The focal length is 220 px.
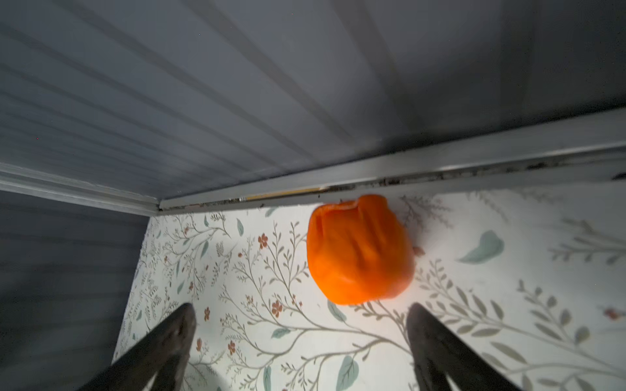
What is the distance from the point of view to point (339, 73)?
0.134 meters

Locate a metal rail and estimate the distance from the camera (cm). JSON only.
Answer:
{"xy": [440, 169], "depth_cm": 18.3}

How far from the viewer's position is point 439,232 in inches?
6.19

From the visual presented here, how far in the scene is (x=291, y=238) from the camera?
24.9cm

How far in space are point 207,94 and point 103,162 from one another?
325 mm

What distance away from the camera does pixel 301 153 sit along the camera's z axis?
24.9 cm

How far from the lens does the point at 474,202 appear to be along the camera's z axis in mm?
148

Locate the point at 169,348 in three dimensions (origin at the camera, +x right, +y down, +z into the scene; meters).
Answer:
(-0.044, 0.049, 0.072)

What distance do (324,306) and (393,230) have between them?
4.42 inches

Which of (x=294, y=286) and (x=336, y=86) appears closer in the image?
(x=336, y=86)

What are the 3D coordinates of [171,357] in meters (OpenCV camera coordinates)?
(-0.044, 0.053, 0.074)

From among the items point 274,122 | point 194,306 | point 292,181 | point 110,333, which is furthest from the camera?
point 110,333

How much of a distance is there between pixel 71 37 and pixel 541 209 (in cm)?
29.2

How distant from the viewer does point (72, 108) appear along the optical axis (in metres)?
0.210

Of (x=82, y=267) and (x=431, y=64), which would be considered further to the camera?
(x=82, y=267)

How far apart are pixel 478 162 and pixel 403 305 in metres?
0.116

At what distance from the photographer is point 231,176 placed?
35.9cm

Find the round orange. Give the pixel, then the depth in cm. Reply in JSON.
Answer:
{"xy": [359, 250], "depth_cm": 12.5}

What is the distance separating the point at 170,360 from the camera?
74mm
